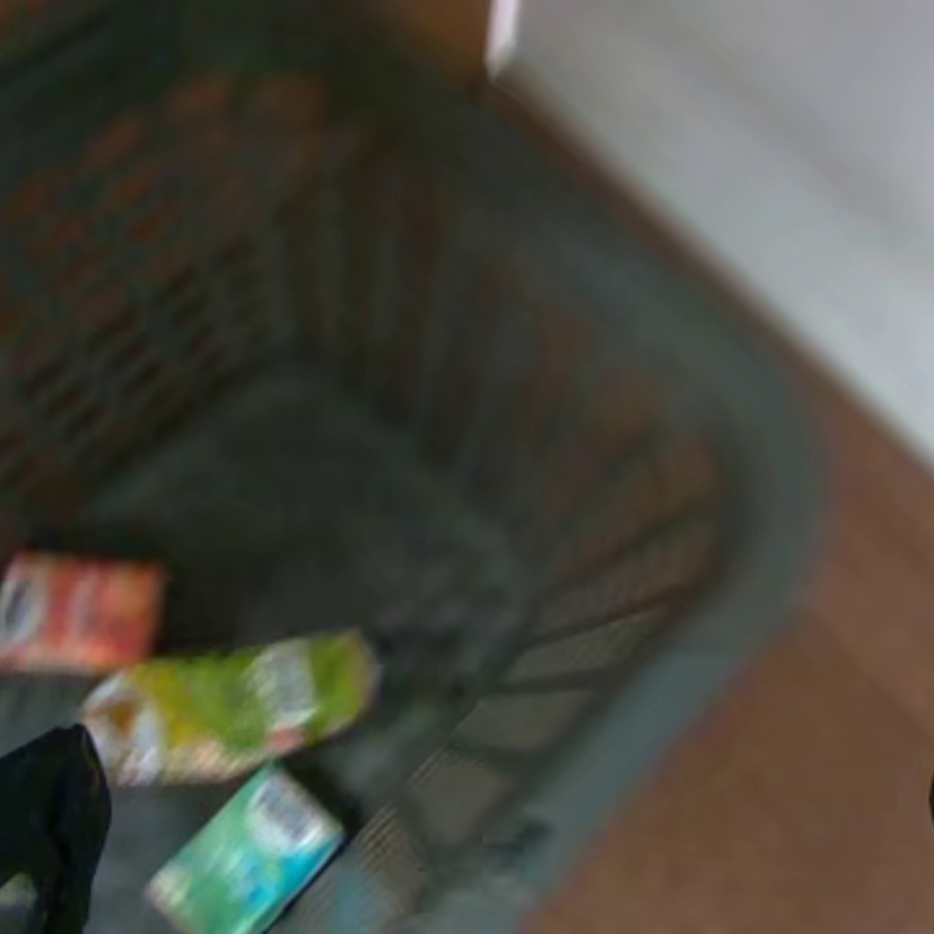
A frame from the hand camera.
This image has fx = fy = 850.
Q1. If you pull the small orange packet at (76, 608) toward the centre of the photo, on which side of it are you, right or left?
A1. right

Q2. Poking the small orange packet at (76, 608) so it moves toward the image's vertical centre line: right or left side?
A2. left

